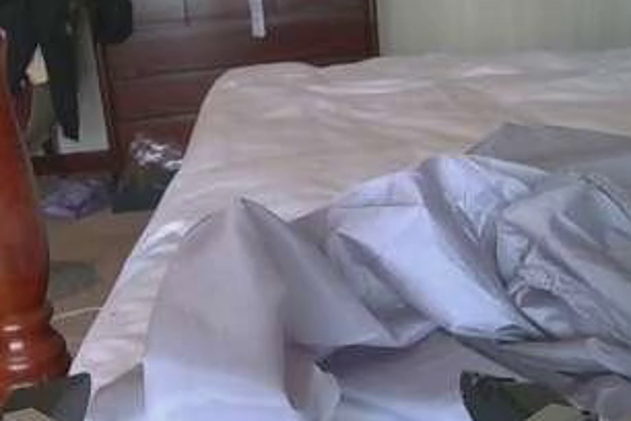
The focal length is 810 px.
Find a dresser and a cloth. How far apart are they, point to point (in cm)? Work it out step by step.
Dresser: at (192, 36), depth ≈ 333.3 cm
Cloth: at (31, 5), depth ≈ 298.5 cm
Difference across the image ≈ 57.6 cm
Depth difference = 333.3 - 298.5 = 34.8 cm
Distance = √(difference across the image² + depth difference²) = √(57.6² + 34.8²) = 67.3 cm
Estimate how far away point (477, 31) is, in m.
3.764
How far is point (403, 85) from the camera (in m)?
1.521
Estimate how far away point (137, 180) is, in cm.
329.8
